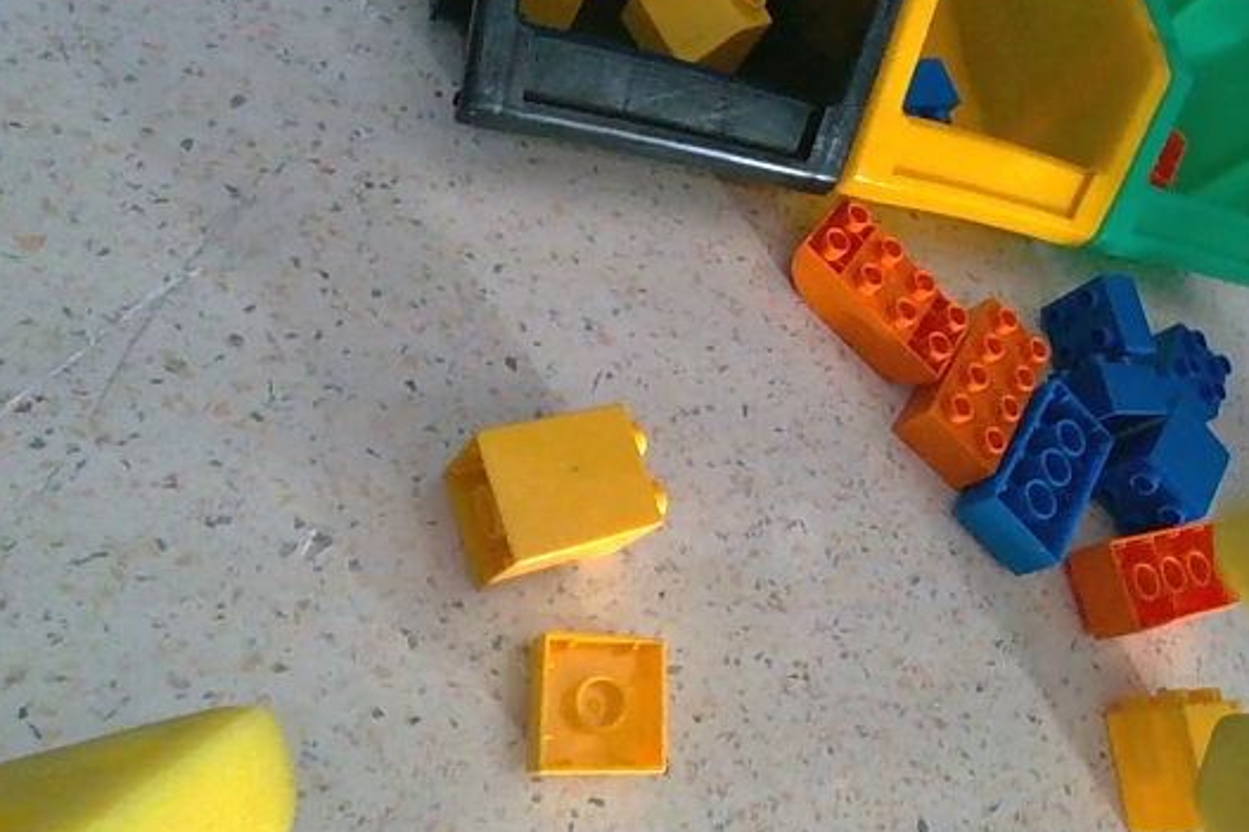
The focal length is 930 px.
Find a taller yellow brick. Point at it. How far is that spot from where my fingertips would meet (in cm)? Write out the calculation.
Where the fingertips would meet: at (742, 759), depth: about 9.3 cm
Taller yellow brick: at (560, 494), depth: about 21.1 cm
Ahead = object depth - fingertip depth = 21.1 - 9.3 = 11.8 cm
Right of the fingertips: about -4.0 cm
Down from the fingertips: about -1.7 cm
Straight-line distance = sqrt(ahead^2 + right^2 + down^2) = sqrt(11.8^2 + (-4.0)^2 + (-1.7)^2) = 12.6 cm
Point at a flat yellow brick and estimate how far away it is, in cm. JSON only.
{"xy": [600, 702], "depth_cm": 21.9}
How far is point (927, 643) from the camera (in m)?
0.288
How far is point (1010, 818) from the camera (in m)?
0.281
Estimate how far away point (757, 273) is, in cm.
30.6
